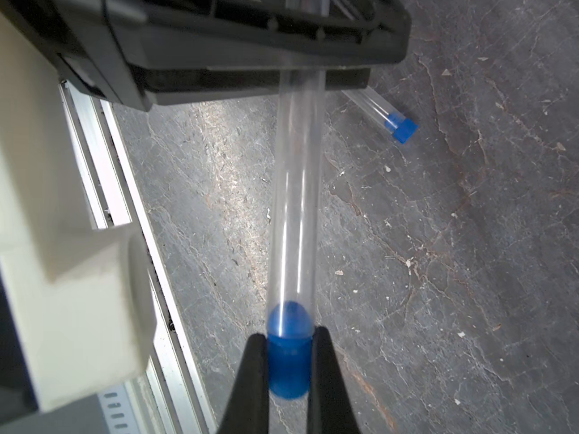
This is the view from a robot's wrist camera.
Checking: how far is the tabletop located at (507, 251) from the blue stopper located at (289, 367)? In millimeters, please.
About 215 millimeters
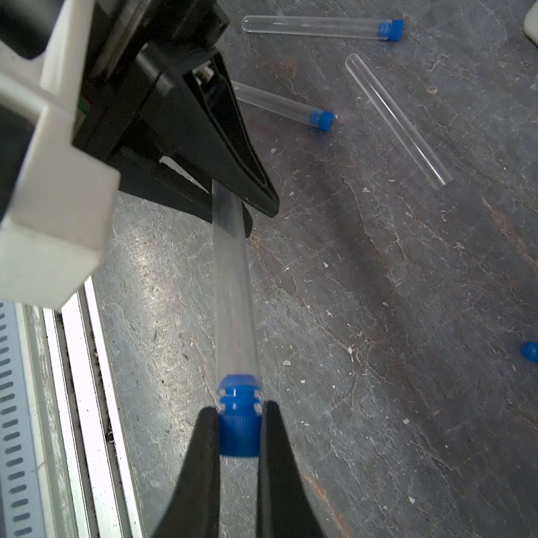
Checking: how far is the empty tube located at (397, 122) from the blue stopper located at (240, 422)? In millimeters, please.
About 306 millimeters
